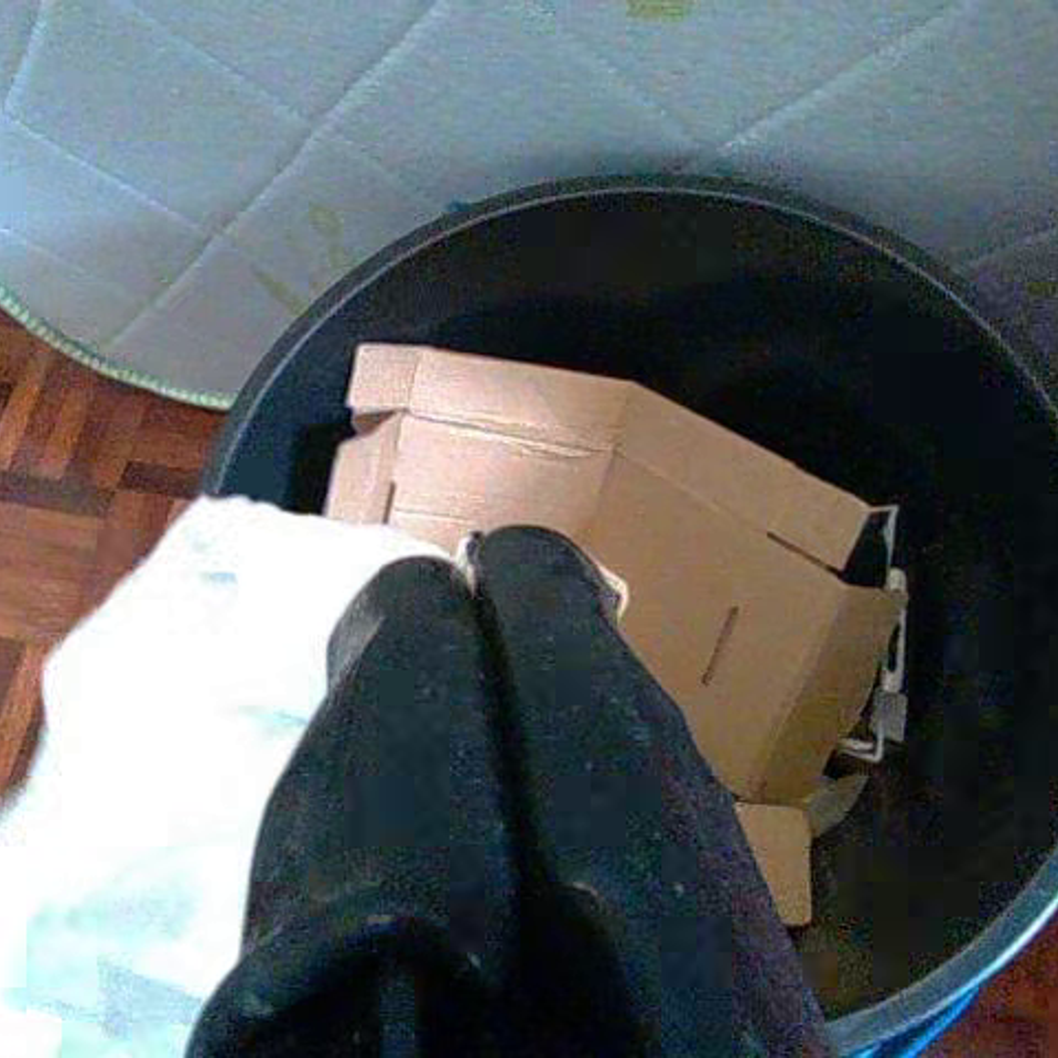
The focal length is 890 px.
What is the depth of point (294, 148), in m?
0.359
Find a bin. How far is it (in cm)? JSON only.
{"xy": [979, 574], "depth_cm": 30.8}
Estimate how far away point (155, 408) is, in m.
0.703
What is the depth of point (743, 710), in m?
0.351
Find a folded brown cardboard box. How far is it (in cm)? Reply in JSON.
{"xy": [627, 541], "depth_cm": 38.7}
